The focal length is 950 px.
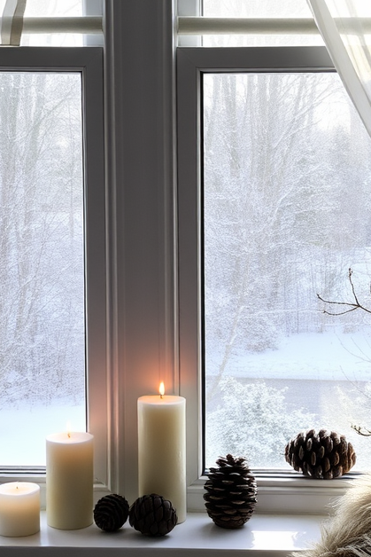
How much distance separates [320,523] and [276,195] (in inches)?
22.9

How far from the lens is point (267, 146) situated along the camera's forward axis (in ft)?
5.63

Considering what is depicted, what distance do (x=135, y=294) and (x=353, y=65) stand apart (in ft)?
1.80

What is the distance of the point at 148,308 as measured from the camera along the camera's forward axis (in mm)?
1722

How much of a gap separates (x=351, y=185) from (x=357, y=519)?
0.64 meters

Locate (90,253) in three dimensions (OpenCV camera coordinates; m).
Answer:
(-0.17, -0.04, 1.73)

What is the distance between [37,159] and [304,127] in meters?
0.49

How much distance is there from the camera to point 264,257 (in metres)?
1.73

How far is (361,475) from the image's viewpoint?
153 centimetres

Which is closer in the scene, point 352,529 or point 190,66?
point 352,529

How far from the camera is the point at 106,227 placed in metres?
1.73

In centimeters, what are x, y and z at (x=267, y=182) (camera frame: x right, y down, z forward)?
(15, -17, 171)

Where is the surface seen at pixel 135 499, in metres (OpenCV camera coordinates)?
(-0.09, 0.41, 1.75)

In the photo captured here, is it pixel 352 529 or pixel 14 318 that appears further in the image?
pixel 14 318

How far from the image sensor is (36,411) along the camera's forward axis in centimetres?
178

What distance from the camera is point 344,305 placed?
5.62ft

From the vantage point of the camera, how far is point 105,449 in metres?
1.76

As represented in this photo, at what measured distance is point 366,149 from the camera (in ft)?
5.58

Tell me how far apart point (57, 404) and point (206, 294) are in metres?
0.35

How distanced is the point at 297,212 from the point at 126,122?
0.34m
